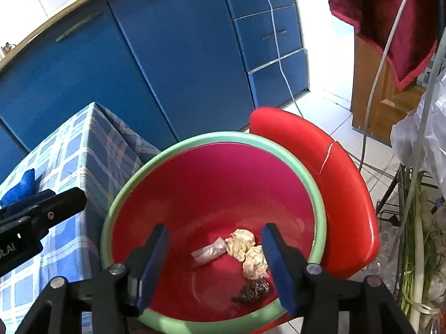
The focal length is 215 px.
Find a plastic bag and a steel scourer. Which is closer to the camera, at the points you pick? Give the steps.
Plastic bag: pixel (208, 251), depth: about 40.4 cm
Steel scourer: pixel (254, 291), depth: about 33.3 cm
Comparison: 33.3 < 40.4
Answer: steel scourer
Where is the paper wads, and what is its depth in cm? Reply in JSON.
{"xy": [250, 254], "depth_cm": 37.5}
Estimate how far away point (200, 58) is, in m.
0.677
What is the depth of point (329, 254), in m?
0.220
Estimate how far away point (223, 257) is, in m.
0.404
